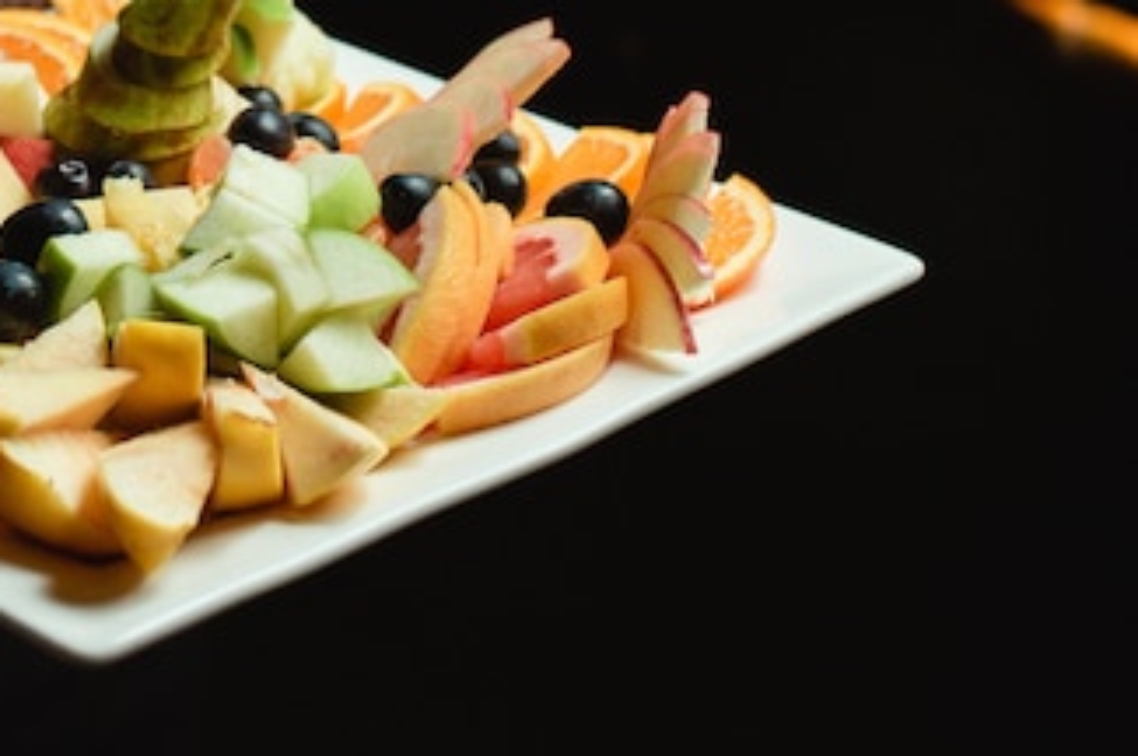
which is deeper the fruit platter or the orange slice at [5, 40]
Reply in plain English.
For the fruit platter versus the orange slice at [5, 40], the deeper object is the orange slice.

Report the point-to-point distance between the orange slice at [5, 40] and the white square plate at [218, 551]. Report lengths in m. Reply in plain English.
Straight-line distance, the orange slice at [5, 40] to the white square plate at [218, 551]: 0.281 m.

